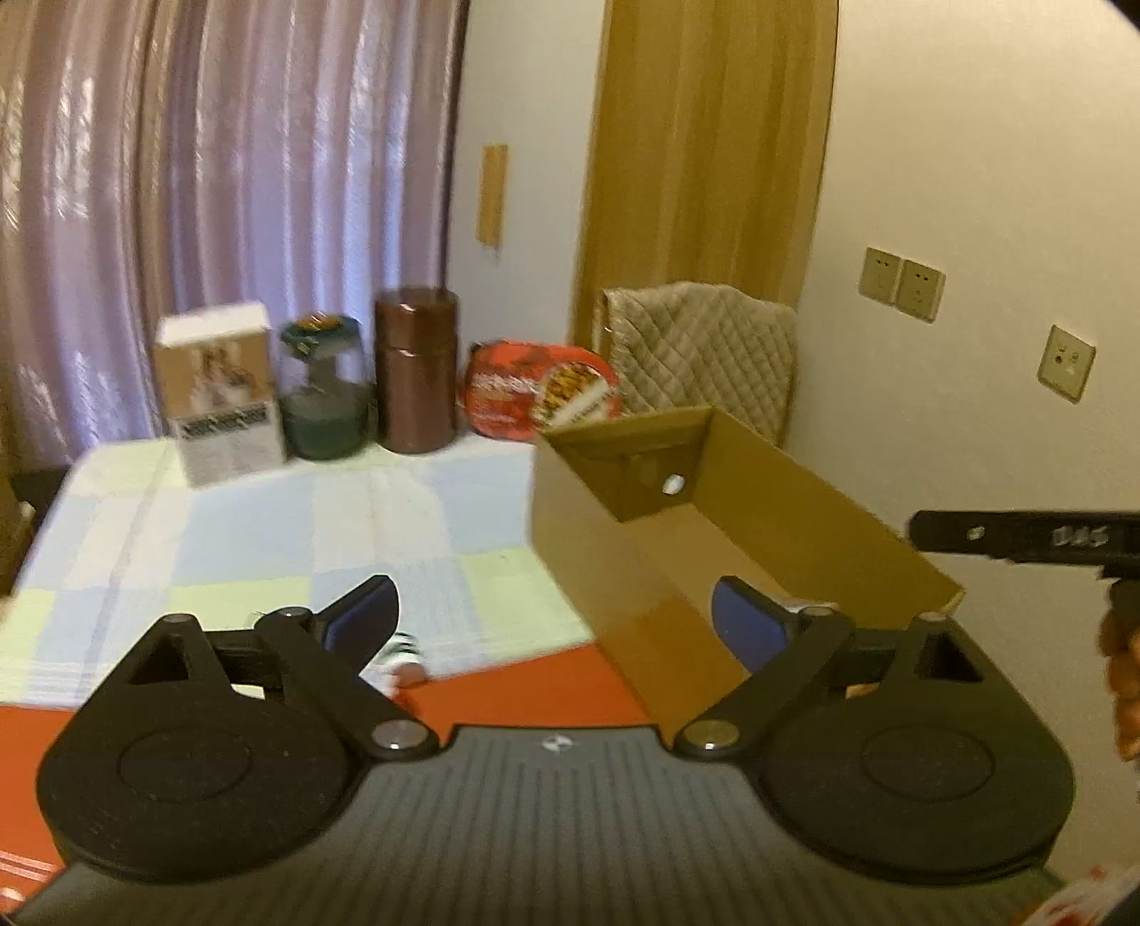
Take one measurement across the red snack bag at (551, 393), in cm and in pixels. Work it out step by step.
Physical size ≈ 20.4 cm
Opposite edges: (464, 387), (619, 398)
Size in pixels = √((619 − 464)² + (398 − 387)²) = 155 px
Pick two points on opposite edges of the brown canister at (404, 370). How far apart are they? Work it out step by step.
Physical size ≈ 9.8 cm
Opposite edges: (376, 370), (456, 370)
Size in pixels = 456 − 376 = 80 px
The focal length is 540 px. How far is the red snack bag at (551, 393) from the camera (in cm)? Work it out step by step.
Distance from the camera = focal length × physical size / size in pixels = 540 × 20.4 / 155 = 71.1 cm
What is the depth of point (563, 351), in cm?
67.9
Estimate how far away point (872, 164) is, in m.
0.734
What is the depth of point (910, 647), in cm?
7.4
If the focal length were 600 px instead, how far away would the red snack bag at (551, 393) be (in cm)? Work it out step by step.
Distance from the camera = focal length × physical size / size in pixels = 600 × 20.4 / 155 = 79.0 cm
